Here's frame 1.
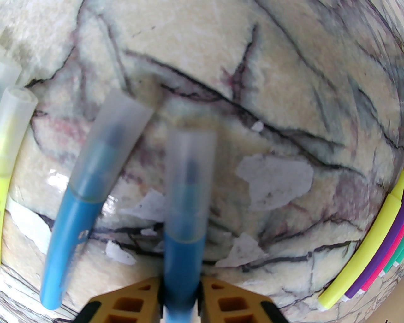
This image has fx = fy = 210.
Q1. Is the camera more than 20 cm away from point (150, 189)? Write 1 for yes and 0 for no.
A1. 0

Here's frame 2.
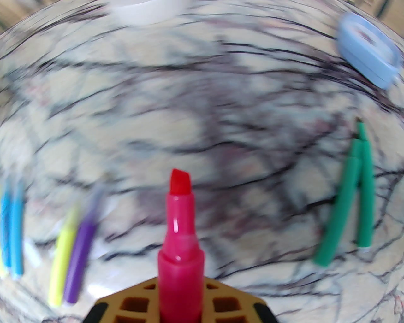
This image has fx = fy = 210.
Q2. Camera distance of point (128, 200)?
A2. about 16.5 cm

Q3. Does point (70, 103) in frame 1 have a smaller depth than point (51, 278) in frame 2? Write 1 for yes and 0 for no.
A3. 1

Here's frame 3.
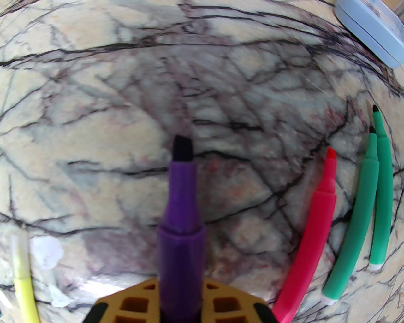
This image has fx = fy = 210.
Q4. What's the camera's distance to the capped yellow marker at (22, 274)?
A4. about 9.8 cm

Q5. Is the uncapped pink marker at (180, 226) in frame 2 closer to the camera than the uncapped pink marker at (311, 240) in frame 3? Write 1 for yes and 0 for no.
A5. 1

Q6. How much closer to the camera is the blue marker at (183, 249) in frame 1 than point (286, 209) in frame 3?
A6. 3.1 cm

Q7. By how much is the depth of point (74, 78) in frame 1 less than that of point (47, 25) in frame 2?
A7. 19.4 cm

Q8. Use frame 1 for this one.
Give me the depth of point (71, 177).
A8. about 6.5 cm

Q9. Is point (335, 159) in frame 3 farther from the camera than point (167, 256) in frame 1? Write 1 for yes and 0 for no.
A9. 1

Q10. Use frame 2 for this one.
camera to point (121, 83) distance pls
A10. about 19.0 cm

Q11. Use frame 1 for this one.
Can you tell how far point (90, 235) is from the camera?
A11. about 8.2 cm

